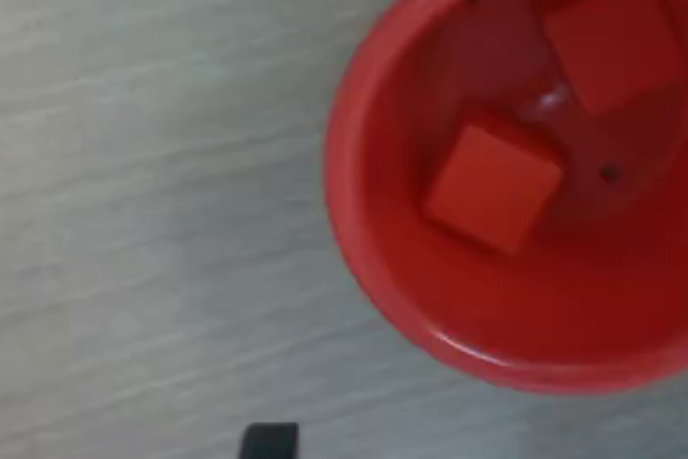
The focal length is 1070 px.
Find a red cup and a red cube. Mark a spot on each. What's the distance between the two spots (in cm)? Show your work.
Red cup: pixel (678, 225), depth ≈ 25.1 cm
Red cube: pixel (498, 178), depth ≈ 25.0 cm
Gap across the image ≈ 4.3 cm
Depth gap = 25.1 − 25.0 = 0.1 cm
Total distance = √(gap across the image² + depth gap²) = √(4.3² + 0.1²) = 4.3 cm
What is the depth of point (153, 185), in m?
0.29
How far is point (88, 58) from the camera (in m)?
0.28
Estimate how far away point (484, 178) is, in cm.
25.0
